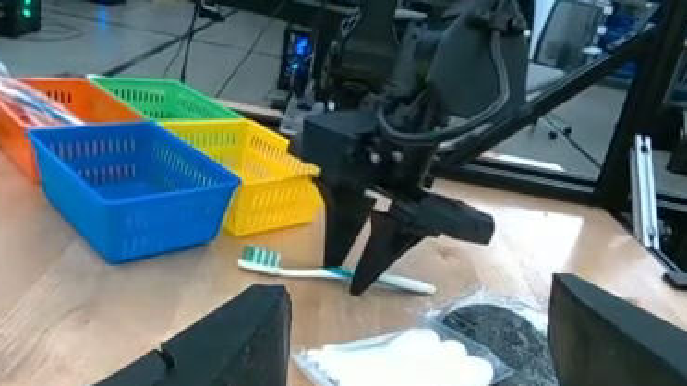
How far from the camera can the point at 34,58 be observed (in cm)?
372.7

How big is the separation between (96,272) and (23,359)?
9.8 centimetres

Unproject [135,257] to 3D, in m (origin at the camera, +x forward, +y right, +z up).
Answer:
(0.449, -0.154, -0.048)

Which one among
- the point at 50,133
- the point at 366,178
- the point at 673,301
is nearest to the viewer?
the point at 366,178

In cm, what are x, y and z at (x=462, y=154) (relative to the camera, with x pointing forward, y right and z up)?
(78.7, 15.8, 5.1)

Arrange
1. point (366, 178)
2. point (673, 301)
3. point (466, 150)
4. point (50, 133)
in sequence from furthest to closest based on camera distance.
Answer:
point (466, 150) → point (673, 301) → point (50, 133) → point (366, 178)

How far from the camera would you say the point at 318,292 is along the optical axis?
459mm

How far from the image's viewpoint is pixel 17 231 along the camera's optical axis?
458 mm

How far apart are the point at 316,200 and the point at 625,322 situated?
0.48 meters

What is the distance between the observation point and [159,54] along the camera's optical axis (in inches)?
163.89

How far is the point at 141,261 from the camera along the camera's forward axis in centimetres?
45.5

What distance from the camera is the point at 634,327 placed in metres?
0.08

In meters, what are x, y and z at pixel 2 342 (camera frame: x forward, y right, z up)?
(0.345, -0.194, -0.085)

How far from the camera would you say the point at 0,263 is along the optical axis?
0.42 metres

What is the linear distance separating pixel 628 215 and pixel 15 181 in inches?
27.96

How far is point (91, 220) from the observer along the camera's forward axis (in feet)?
1.44

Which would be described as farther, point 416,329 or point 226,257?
point 226,257

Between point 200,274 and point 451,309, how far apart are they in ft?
0.62

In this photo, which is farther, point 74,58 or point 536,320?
point 74,58

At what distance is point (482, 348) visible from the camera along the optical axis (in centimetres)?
37.9

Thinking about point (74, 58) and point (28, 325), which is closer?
point (28, 325)

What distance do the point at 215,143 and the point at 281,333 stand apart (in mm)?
547

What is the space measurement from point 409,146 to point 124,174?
0.949 ft
